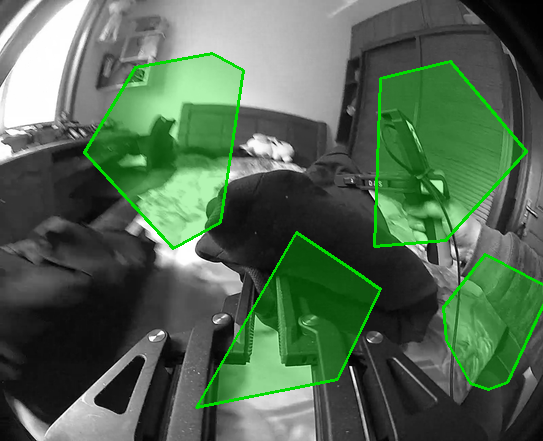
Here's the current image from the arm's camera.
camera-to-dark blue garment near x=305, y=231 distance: 4.6 in
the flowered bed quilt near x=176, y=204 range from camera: 27.0 in
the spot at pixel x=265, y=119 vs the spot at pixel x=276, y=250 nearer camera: The spot at pixel x=276, y=250
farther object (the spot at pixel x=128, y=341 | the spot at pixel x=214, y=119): The spot at pixel x=214, y=119
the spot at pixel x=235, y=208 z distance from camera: 4.4 in
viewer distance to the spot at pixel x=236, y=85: 62.7 in
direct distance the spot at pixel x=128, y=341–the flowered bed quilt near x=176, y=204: 21.5 in
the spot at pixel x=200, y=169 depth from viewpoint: 48.4 in
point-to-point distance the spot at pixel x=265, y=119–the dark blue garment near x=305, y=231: 75.7 in
